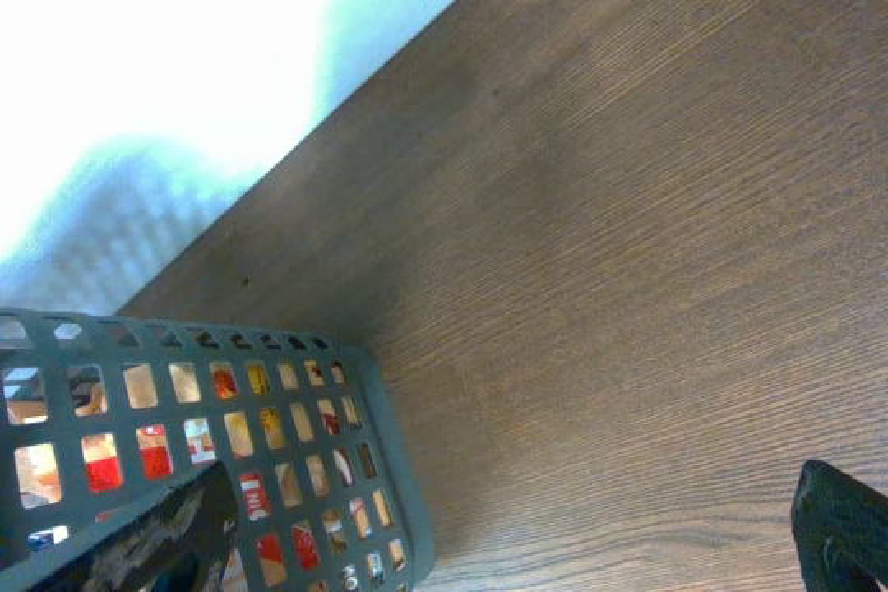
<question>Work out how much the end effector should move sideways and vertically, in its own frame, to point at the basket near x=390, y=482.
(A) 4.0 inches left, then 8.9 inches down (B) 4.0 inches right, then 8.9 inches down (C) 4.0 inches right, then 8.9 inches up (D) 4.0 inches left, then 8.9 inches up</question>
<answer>A</answer>
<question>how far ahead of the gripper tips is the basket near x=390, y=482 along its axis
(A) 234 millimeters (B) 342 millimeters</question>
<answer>A</answer>
